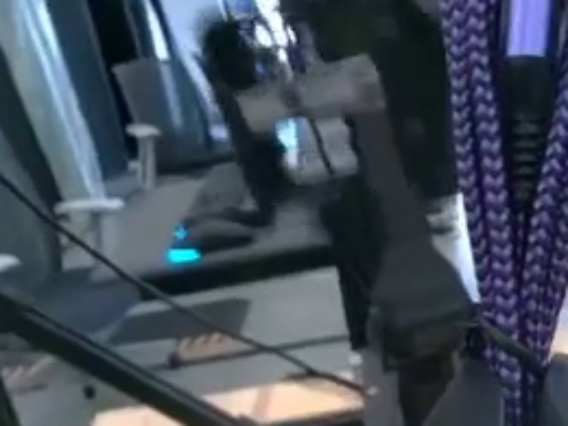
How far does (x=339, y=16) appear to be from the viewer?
191 millimetres

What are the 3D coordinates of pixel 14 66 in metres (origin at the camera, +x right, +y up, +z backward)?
(-1.468, 0.810, -4.480)

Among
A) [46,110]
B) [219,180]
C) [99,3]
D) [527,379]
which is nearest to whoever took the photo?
[527,379]

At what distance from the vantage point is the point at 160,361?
9.740 feet

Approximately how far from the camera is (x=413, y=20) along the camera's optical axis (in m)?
0.178

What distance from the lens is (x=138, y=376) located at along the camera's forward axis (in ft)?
1.983

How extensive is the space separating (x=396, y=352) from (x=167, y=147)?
11.968ft

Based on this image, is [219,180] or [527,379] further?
[219,180]

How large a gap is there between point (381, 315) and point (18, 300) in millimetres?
280

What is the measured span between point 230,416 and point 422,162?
47.4cm

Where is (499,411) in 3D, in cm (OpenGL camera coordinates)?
(2.5, -2.4, -8.0)

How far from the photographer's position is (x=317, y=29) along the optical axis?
196 millimetres

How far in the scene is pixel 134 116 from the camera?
4.227m

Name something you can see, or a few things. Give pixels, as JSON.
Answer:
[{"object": "folded cable", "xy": [538, 71]}]

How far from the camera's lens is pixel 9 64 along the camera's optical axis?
14.677ft

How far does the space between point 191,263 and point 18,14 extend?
12.359 feet

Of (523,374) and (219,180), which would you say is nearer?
(523,374)

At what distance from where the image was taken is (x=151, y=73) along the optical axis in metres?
4.128
